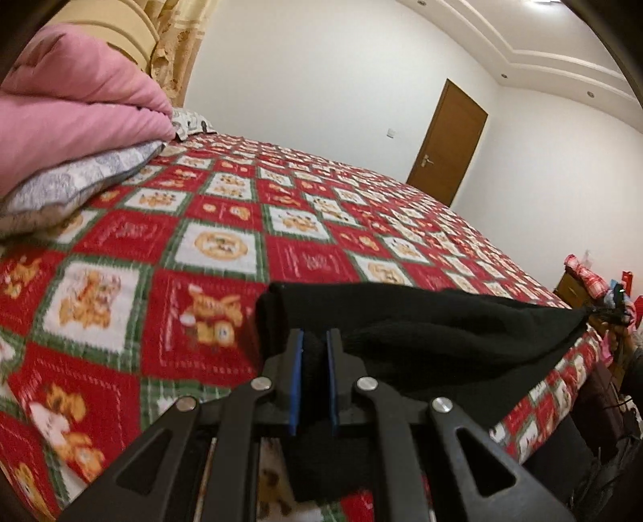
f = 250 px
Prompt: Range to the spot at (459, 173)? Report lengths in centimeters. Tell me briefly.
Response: The spot at (459, 173) has a depth from the camera of 248.9 centimeters.

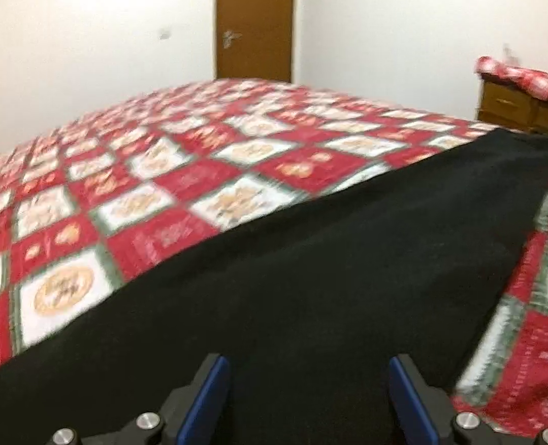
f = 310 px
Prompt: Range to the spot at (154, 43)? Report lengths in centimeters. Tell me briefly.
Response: The spot at (154, 43) has a depth from the camera of 189.1 centimeters.

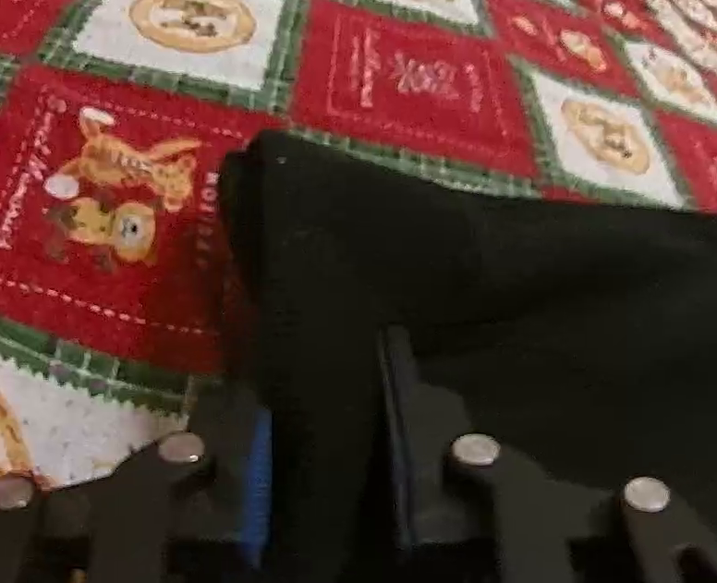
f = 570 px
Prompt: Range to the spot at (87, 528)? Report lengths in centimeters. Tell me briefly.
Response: The spot at (87, 528) has a depth from the camera of 6.6 centimeters.

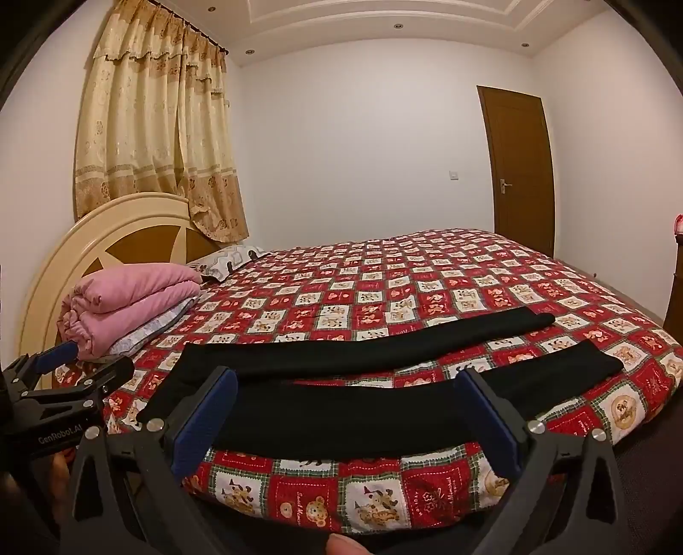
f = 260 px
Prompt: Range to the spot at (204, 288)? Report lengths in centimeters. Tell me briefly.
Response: The spot at (204, 288) has a depth from the camera of 108.9 centimeters.

